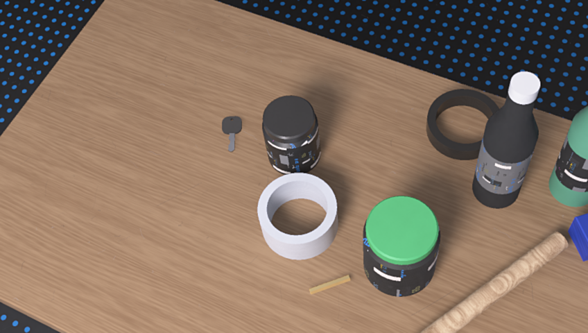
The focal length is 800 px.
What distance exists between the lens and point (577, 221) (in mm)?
962

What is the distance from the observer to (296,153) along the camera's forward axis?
1.018 metres

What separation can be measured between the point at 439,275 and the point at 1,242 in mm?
570

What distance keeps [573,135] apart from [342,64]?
0.364 m

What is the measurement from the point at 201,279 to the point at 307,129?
231mm

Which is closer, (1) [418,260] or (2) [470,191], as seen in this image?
(1) [418,260]

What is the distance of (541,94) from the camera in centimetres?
197.4

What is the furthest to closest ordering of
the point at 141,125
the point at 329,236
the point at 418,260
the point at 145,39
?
the point at 145,39 → the point at 141,125 → the point at 329,236 → the point at 418,260

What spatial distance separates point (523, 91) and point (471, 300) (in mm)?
259

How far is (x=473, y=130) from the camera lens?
108.6 centimetres

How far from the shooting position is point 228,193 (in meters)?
1.068

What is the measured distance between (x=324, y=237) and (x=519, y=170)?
0.245 metres

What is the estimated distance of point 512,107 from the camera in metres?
0.862

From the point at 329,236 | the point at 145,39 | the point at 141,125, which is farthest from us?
the point at 145,39

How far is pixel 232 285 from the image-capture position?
1003mm

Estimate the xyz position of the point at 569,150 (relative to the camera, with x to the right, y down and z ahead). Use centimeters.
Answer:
(32.1, -1.8, 93.6)

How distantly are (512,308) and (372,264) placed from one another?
18.2 cm

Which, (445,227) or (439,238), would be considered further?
(445,227)

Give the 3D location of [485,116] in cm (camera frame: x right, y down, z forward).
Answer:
(26.0, -6.9, 109.6)

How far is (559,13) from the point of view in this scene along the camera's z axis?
209.3 cm

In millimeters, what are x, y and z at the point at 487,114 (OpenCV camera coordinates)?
(262, -70, 1090)

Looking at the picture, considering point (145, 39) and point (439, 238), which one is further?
point (145, 39)

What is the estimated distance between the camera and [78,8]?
223.9 centimetres
